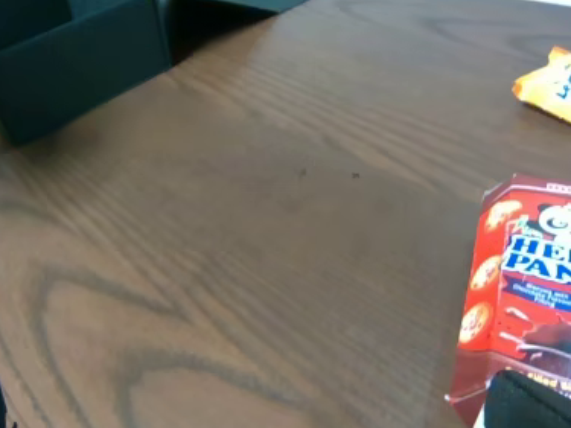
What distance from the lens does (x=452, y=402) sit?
220 mm

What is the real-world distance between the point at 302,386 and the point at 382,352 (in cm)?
4.6

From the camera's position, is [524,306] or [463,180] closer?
[524,306]

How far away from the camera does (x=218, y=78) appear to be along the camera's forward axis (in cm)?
48.7

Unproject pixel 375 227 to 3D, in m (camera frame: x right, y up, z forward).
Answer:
(0.057, -0.009, 0.324)

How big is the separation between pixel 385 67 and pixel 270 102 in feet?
0.39

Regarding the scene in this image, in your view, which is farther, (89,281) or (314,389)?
(89,281)

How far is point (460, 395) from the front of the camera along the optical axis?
215 mm

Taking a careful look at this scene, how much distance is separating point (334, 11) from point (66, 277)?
0.44 metres

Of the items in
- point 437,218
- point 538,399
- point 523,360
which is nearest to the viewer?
point 538,399

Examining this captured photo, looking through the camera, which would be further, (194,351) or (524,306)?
(194,351)

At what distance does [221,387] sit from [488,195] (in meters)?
0.19

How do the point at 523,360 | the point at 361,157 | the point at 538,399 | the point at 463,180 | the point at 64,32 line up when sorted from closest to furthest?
1. the point at 538,399
2. the point at 523,360
3. the point at 463,180
4. the point at 361,157
5. the point at 64,32

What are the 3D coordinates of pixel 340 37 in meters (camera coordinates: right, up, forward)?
(0.056, 0.186, 0.535)

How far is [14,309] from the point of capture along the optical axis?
28.6cm

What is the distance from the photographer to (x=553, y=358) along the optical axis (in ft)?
0.67

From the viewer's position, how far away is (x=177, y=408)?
0.24 meters

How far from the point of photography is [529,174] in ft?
1.17

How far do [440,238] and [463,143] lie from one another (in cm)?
10.5

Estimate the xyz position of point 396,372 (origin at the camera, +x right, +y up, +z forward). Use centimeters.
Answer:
(5.5, -7.9, 24.9)

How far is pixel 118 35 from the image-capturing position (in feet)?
1.47

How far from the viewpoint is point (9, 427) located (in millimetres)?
233

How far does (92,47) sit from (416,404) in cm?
39.0
